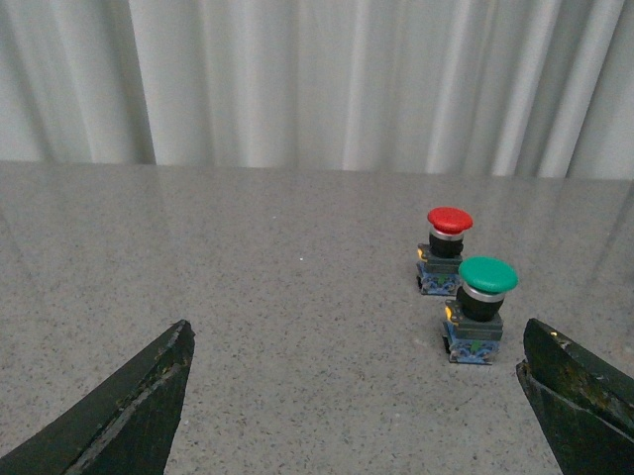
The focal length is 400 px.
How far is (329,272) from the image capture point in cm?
39.9

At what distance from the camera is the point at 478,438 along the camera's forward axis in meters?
0.24

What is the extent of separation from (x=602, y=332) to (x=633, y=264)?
15.1cm

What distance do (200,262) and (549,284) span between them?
1.157 ft

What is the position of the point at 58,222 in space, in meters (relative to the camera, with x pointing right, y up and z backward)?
(-0.321, 0.026, -0.488)

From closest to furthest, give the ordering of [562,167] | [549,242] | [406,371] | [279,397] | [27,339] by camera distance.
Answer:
[279,397]
[406,371]
[27,339]
[549,242]
[562,167]

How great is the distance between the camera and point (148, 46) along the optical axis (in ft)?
1.89

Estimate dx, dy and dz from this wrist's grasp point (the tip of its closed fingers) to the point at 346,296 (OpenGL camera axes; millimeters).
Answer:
(18, -27, -263)

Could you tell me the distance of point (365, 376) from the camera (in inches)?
11.11

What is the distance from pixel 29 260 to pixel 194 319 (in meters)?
0.22

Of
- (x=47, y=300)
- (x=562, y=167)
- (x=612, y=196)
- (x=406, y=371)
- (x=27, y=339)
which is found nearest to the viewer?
(x=406, y=371)

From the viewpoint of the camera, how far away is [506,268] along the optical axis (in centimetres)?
26.8

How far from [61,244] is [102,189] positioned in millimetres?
170

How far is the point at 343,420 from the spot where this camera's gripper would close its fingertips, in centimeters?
17.5

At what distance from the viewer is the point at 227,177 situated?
2.090 feet

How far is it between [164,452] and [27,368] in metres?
0.27

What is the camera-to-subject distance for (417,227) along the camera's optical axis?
1.616ft

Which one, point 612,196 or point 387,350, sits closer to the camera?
point 387,350

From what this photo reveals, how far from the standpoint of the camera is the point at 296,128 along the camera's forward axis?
2.185 feet

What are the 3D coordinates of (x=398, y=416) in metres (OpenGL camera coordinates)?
(0.053, -0.112, -0.254)

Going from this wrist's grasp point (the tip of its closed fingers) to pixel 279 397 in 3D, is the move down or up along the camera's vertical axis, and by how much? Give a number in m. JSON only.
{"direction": "down", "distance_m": 0.082}

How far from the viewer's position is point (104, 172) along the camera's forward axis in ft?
2.14

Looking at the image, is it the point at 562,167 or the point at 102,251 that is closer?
the point at 102,251

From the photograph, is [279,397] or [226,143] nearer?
[279,397]

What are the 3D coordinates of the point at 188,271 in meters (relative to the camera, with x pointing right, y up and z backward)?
(-0.129, -0.028, -0.397)

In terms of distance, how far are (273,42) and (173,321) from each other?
452 millimetres

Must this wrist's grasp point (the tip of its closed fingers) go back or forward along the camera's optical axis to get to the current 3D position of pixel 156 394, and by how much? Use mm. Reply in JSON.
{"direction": "back", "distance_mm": 23}
